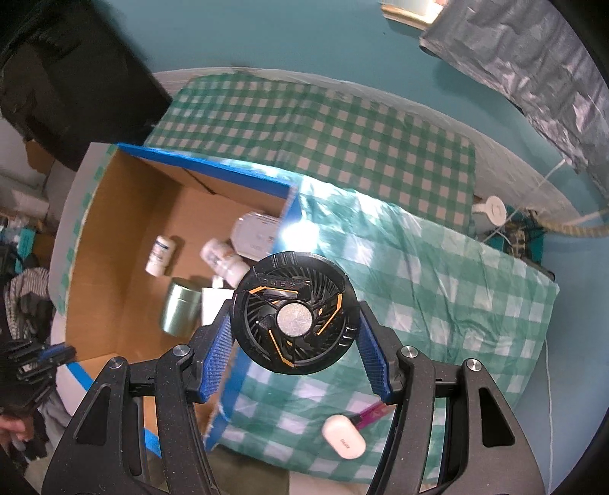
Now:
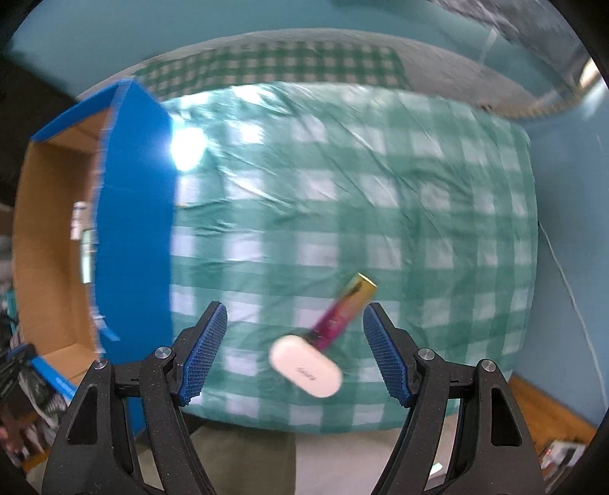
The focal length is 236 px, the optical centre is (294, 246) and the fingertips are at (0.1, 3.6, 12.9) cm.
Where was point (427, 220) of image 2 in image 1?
[461, 356]
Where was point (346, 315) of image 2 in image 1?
[384, 410]
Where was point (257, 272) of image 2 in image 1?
[332, 369]
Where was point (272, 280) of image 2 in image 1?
[343, 378]
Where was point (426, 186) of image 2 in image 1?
[470, 332]
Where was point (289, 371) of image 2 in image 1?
[334, 440]
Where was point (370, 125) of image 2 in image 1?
[453, 274]
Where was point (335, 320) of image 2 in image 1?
[376, 412]
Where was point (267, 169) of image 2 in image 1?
[367, 292]
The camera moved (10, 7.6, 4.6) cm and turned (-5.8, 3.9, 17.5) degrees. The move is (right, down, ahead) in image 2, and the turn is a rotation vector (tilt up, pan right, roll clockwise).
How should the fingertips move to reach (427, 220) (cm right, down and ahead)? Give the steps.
Match in image 1: (461, 356)
Lens distortion: too large to triangulate
Estimated depth ≈ 20.3 cm
Right of the camera ≈ 12.9 cm
Down from the camera ≈ -2.6 cm
From the fingertips = (right, down, depth) − fingertips = (12.9, -2.6, 20.3) − (0.1, 3.6, 12.9) = (12.8, -6.2, 7.4) cm
Between the fingers? no
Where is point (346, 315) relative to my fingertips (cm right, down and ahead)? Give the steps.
Match in image 1: (384, 410)
Lens distortion: too large to triangulate
Estimated depth ≈ 19.9 cm
Right of the camera ≈ 4.5 cm
Down from the camera ≈ 6.1 cm
From the fingertips = (right, down, depth) − fingertips = (4.5, 6.1, 19.9) − (0.1, 3.6, 12.9) = (4.4, 2.5, 7.0) cm
Between the fingers? no
